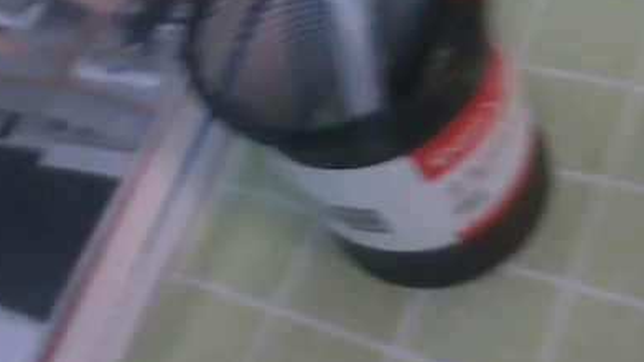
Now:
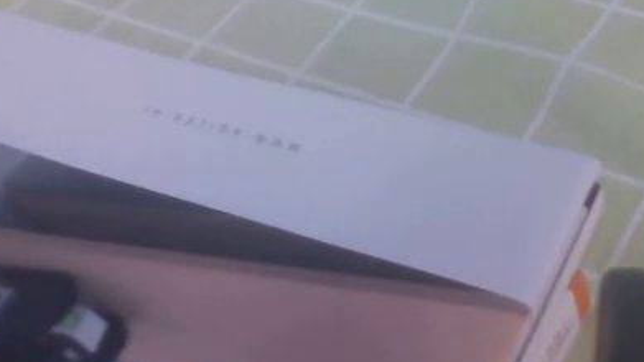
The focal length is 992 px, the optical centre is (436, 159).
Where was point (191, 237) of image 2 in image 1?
out of view
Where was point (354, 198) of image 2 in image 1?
out of view
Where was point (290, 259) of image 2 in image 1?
out of view
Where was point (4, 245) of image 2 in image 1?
out of view
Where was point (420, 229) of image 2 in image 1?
out of view
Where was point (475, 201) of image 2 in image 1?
out of view
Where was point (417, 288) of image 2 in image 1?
out of view
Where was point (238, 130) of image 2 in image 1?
out of view
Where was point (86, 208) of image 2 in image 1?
out of view
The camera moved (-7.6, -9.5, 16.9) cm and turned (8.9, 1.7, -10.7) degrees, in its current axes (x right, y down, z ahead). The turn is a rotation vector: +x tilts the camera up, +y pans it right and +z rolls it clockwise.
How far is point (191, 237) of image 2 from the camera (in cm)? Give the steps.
Match in image 1: out of view, so can't triangulate
Estimated depth ≈ 24.4 cm
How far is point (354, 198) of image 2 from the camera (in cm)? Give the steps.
Match in image 1: out of view, so can't triangulate
Estimated depth ≈ 24.4 cm
